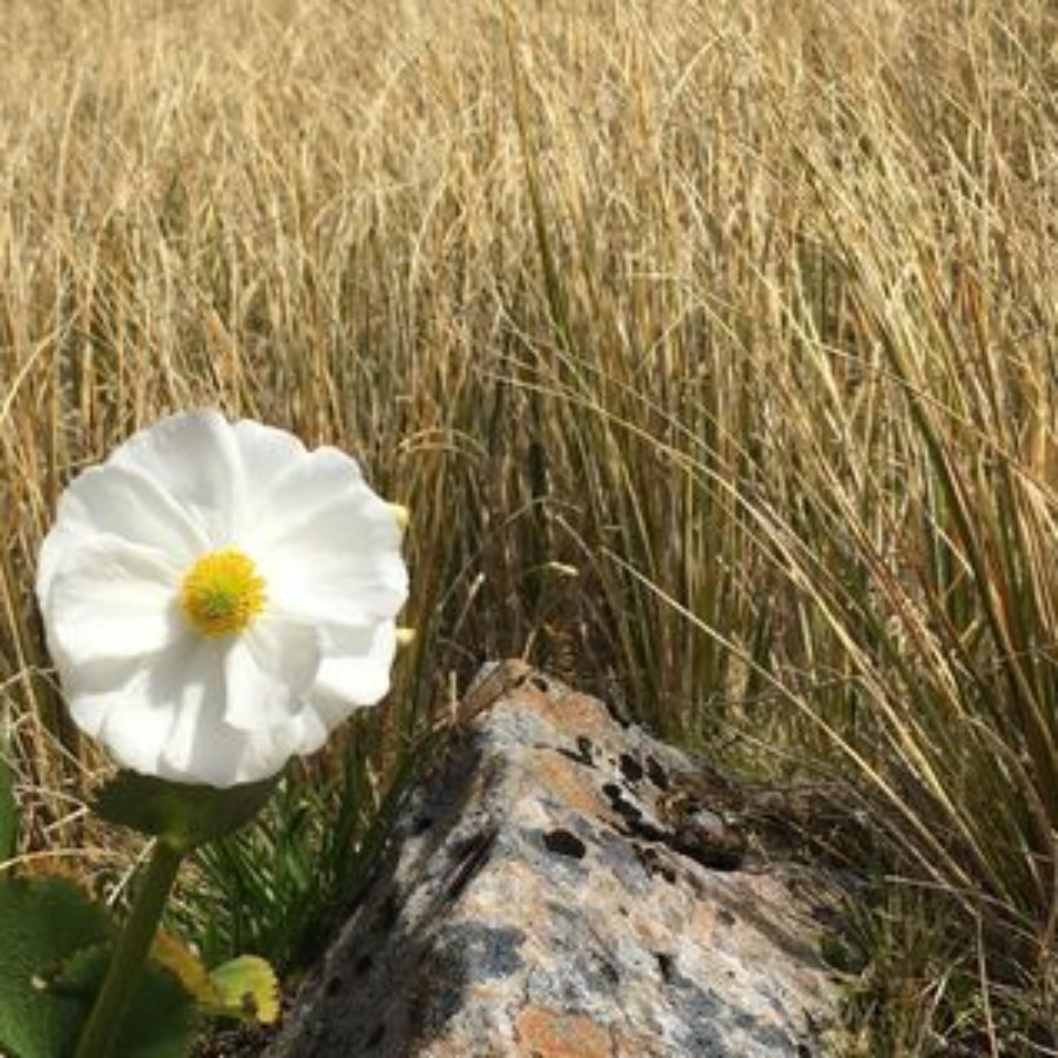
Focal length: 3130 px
Along the viewing direction, how far away is the white flower at pixel x=221, y=597? Somewhere near 46.3 centimeters.
Now find how far the white petal at pixel x=327, y=547 is from the green leaf at pixel x=21, y=966. About 13.7 centimeters, straight-line.
Find the depth of the green leaf at pixel x=21, y=966. Looks like 57.3 centimeters.
Could you work out the distance between the white flower at pixel x=221, y=597 and the grey rock at pixel x=567, y=919? Close to 14.4 centimeters.
What's the camera depth reading for the white petal at pixel x=327, y=547? About 47.3 centimeters.
I need to know: is pixel x=530, y=404 nearer the camera than pixel x=1006, y=687 is? (Y/N) N.
Where along the depth axis is the grey rock at pixel x=567, y=919, counting from the camera? About 57.6 centimeters.
Can you tell me which is farther away, pixel x=700, y=843 or pixel x=700, y=557? Farther: pixel x=700, y=557
